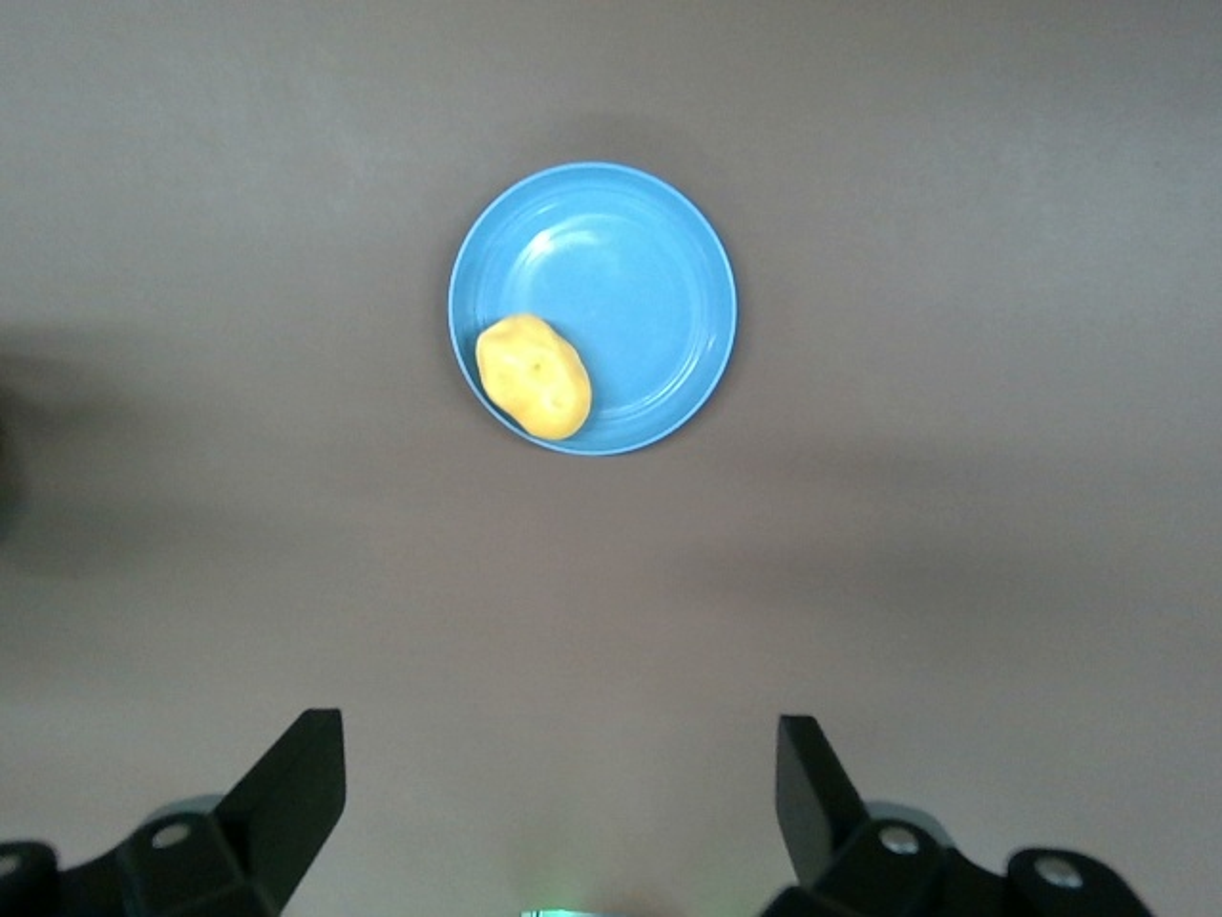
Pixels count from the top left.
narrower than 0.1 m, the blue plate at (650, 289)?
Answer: no
